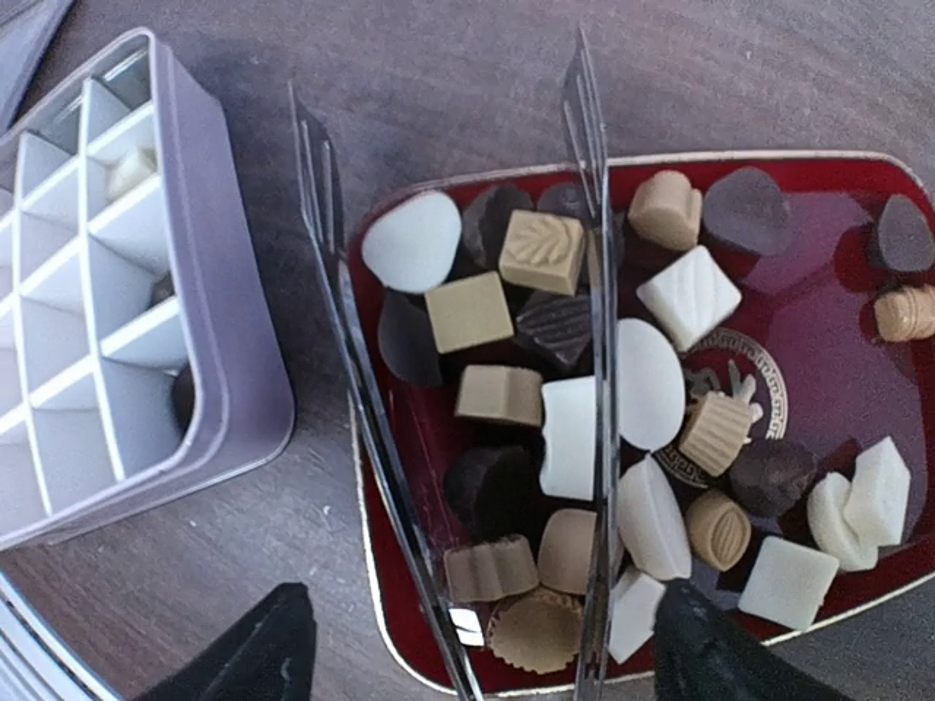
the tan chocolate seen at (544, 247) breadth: 2.3 centimetres
